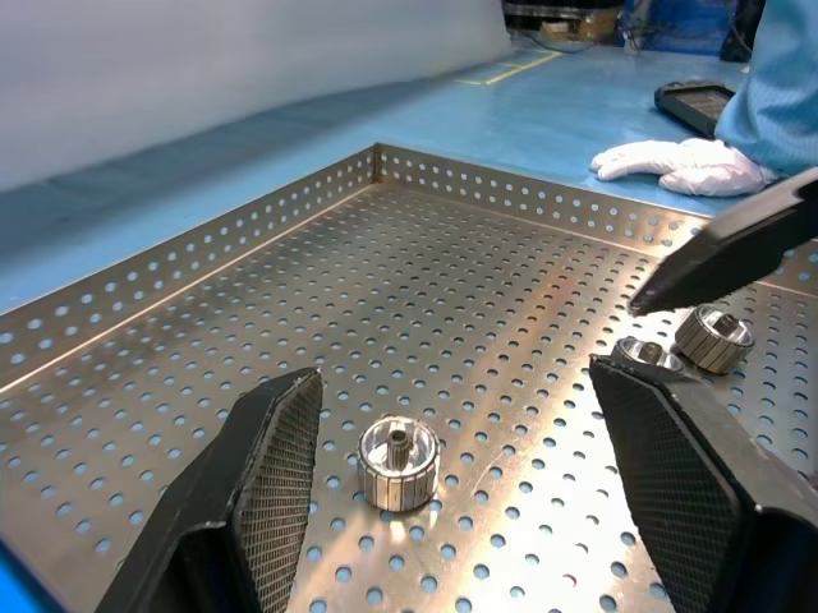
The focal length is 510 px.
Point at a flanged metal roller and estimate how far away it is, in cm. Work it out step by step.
Position in the image: (399, 447)
Endpoints: (398, 416), (398, 511)
Span in the image = 511 - 416 = 95 px
Real span ≈ 4.0 cm
Distance from the camera = focal length · real span / span in the image = 510 · 4.0 / 95 = 21.5 cm
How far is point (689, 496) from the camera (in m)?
0.070
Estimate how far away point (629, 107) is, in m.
0.783
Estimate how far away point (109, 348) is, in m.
0.303
